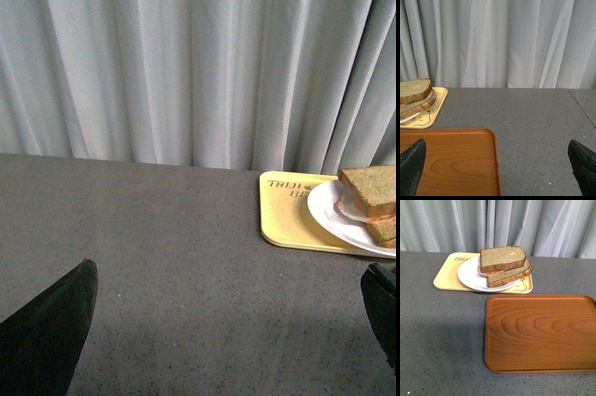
Relative to the jaws and in their own frame, the wooden tray @ (453, 169) is 2.8 in left, 9.0 in down and 6.8 in forward.
